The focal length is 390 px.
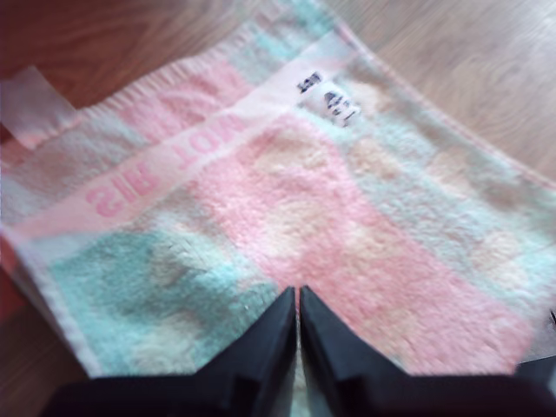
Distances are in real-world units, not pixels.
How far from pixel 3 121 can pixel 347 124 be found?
183 mm

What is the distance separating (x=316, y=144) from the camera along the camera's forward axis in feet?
0.75

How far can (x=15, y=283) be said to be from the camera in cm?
16.7

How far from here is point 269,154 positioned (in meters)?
0.22

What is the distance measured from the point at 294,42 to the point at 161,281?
17.5 cm

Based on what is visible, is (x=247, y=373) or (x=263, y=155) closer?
(x=247, y=373)

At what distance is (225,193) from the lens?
201 millimetres

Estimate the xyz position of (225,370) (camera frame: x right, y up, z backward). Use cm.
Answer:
(-1.2, -3.2, -8.1)

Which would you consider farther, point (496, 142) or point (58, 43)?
point (496, 142)

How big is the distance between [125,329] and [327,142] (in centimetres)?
14.5

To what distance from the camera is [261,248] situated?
7.59 inches

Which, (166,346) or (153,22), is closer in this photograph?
(166,346)

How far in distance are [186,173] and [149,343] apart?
8.3cm

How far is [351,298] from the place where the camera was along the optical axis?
192mm

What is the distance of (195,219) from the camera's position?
0.19 meters

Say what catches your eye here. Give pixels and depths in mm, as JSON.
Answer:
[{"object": "towel", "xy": [348, 234], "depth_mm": 210}]

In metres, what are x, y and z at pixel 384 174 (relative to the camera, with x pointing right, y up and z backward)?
(0.059, 0.023, -0.232)

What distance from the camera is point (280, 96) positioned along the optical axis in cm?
23.8
